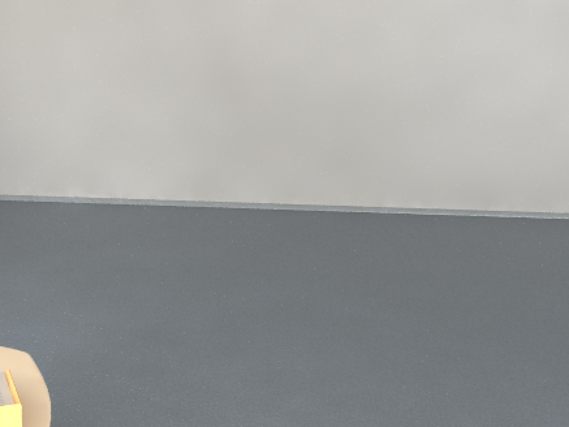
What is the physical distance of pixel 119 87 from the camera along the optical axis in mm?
7452

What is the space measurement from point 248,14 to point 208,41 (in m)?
0.30

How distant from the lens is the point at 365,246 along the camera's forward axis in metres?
7.06

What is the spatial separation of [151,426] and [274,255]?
2141 millimetres

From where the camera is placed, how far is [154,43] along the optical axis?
7364 mm

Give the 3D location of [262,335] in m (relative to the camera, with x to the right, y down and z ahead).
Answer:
(-0.11, 0.60, 5.78)

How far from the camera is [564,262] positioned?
22.8ft

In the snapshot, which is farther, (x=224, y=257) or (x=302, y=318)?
(x=224, y=257)

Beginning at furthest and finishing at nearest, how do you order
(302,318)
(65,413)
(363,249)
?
(363,249) → (302,318) → (65,413)

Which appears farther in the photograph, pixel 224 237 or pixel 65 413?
pixel 224 237

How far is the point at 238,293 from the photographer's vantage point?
6273mm

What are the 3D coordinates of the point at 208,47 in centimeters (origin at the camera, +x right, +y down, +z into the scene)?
(-49, -107, 738)

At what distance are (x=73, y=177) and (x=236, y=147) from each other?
1107 millimetres

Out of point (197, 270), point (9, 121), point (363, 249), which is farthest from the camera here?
point (9, 121)

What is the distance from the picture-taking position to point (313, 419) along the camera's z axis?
4982mm

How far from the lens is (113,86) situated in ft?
24.4

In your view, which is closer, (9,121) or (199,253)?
(199,253)

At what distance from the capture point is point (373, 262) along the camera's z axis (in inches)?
268

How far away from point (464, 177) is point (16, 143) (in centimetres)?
297

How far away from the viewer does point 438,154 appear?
25.0ft

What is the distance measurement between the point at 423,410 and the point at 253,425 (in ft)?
2.48

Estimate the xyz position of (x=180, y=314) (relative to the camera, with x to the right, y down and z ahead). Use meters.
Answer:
(-0.54, 0.52, 5.98)

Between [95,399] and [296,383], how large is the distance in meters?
0.90
